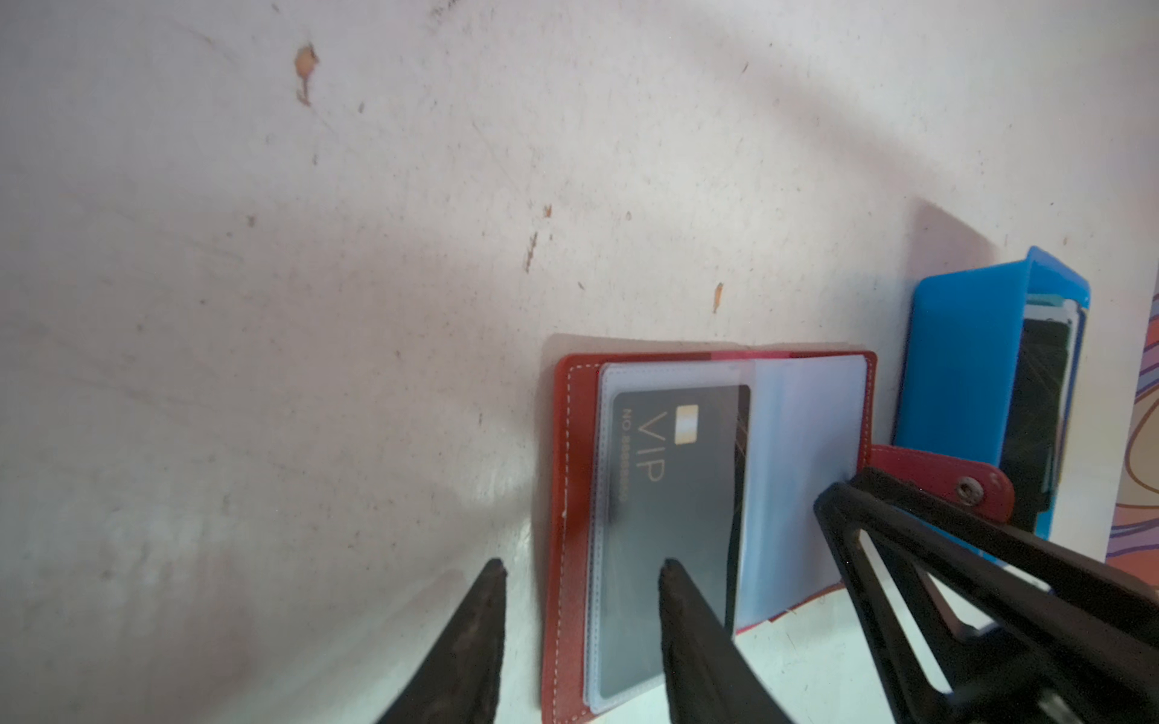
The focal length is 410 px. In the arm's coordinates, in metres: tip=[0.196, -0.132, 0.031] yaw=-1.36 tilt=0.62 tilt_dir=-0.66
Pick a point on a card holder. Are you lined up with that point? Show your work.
Card holder: pixel (565, 501)
Where the gripper would land, going straight down: (549, 554)
Offset right in the image ≈ 0.004 m
Offset up in the image ≈ 0.013 m
Image right, in the arm's axes = (cos(yaw), sin(yaw)) = (cos(-1.36), sin(-1.36)) = (0.209, -0.978)
Image up, in the arm's axes = (-sin(yaw), cos(yaw)) = (0.978, 0.209)
Move = offset right · image right + offset up · image up = 0.004 · (0.209, -0.978) + 0.013 · (0.978, 0.209) = (0.014, -0.001) m
Target = tip + move = (0.196, -0.132) + (0.014, -0.001) = (0.210, -0.133) m
Distance to move = √(0.014² + (-0.001)²) = 0.014 m
Lined up (within 0.02 m)? 0.014 < 0.02, so yes
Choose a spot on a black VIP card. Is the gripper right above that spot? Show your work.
Black VIP card: pixel (678, 477)
Where the gripper would land, going straight down: (549, 554)
Offset right in the image ≈ 0.040 m
Offset up in the image ≈ 0.014 m
Image right, in the arm's axes = (cos(yaw), sin(yaw)) = (cos(-1.36), sin(-1.36)) = (0.209, -0.978)
Image up, in the arm's axes = (-sin(yaw), cos(yaw)) = (0.978, 0.209)
Move = offset right · image right + offset up · image up = 0.040 · (0.209, -0.978) + 0.014 · (0.978, 0.209) = (0.022, -0.036) m
Target = tip + move = (0.196, -0.132) + (0.022, -0.036) = (0.218, -0.168) m
Distance to move = √(0.022² + (-0.036)²) = 0.042 m
Lined up (within 0.02 m)? 0.042 ≥ 0.02, so no
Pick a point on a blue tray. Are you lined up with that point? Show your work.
Blue tray: pixel (966, 376)
Where the gripper would land, going straight down: (549, 554)
Offset right in the image ≈ 0.183 m
Offset up in the image ≈ 0.035 m
Image right, in the arm's axes = (cos(yaw), sin(yaw)) = (cos(-1.36), sin(-1.36)) = (0.209, -0.978)
Image up, in the arm's axes = (-sin(yaw), cos(yaw)) = (0.978, 0.209)
Move = offset right · image right + offset up · image up = 0.183 · (0.209, -0.978) + 0.035 · (0.978, 0.209) = (0.072, -0.172) m
Target = tip + move = (0.196, -0.132) + (0.072, -0.172) = (0.268, -0.304) m
Distance to move = √(0.072² + (-0.172)²) = 0.186 m
Lined up (within 0.02 m)? 0.186 ≥ 0.02, so no
